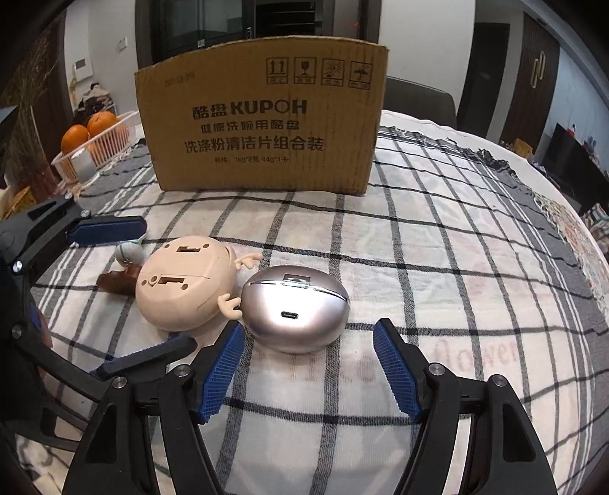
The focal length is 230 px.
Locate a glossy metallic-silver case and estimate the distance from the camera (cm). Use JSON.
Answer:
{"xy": [295, 309], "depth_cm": 11.8}

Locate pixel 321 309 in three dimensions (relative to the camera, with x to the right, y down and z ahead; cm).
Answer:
(0.7, 2.4, 12.0)

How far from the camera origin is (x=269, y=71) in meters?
0.14

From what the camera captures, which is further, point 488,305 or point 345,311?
point 488,305

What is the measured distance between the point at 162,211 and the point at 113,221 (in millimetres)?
111

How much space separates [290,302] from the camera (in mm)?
120

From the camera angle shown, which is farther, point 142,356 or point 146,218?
point 146,218

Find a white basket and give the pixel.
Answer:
(110, 146)

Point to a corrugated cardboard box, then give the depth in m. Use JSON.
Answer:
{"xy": [262, 118], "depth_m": 0.168}

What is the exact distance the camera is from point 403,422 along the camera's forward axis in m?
0.10

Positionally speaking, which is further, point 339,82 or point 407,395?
point 339,82

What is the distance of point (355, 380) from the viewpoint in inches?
4.71

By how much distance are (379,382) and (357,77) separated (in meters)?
0.21

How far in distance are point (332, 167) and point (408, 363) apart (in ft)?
0.58

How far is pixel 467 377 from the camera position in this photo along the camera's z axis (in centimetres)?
11.5

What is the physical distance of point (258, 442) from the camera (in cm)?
9.5

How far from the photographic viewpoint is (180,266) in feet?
0.41

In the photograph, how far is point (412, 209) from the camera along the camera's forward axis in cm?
22.3

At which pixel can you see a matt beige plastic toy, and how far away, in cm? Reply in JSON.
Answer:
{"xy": [184, 285], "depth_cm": 11.6}

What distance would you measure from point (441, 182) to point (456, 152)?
0.647 feet

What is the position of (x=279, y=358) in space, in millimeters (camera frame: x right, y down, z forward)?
(-16, 56, 128)
